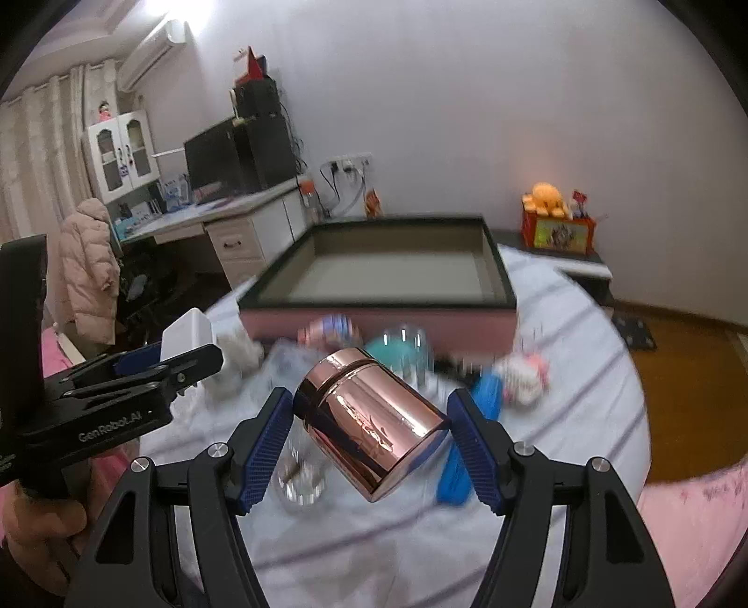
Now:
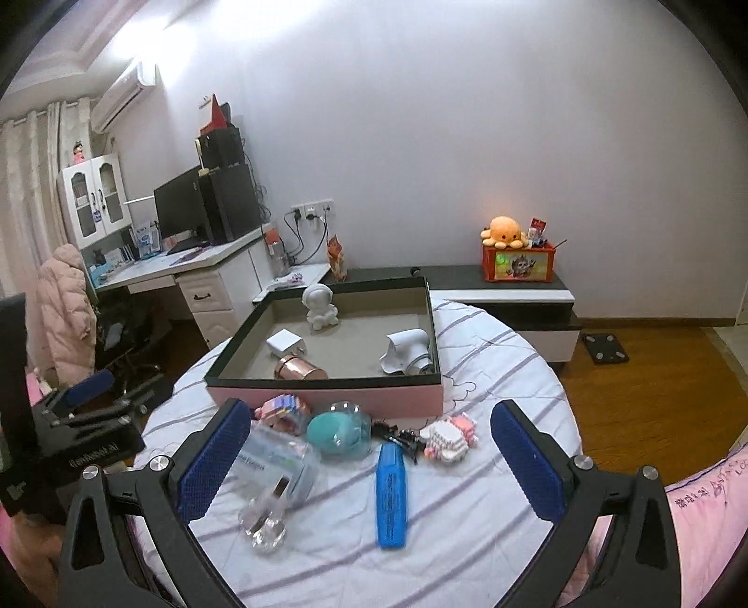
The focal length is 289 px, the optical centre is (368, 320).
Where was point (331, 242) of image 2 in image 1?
[369, 196]
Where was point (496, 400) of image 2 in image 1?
[565, 345]
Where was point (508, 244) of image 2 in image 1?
[550, 212]
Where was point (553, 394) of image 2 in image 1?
[616, 347]
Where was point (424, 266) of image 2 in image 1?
hidden
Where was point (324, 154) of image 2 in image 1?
[364, 108]
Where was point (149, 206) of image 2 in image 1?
[179, 158]
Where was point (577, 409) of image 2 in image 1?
hidden
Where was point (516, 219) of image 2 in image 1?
[558, 188]
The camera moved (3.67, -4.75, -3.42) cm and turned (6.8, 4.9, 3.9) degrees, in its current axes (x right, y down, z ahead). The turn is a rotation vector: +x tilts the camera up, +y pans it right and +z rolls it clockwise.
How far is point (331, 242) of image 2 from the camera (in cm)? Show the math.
In image 1: (369, 196)
Lens distortion: too large to triangulate
Depth by eye: about 132.9 cm
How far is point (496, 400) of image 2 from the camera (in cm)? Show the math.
In image 1: (565, 345)
Lens distortion: too large to triangulate
Depth by eye: about 28.9 cm
